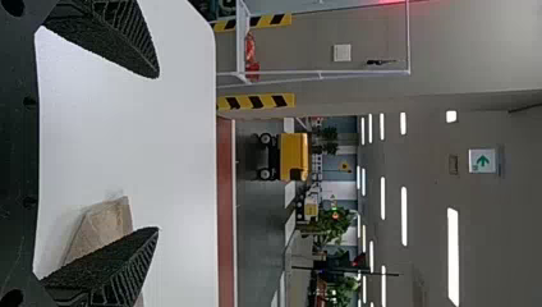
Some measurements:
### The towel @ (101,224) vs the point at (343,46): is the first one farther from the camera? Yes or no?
No

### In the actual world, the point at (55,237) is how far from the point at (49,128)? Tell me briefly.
The distance is about 0.10 meters.

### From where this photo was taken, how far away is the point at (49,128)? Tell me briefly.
About 0.26 meters.

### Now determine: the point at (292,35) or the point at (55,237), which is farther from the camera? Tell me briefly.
The point at (292,35) lies farther out.

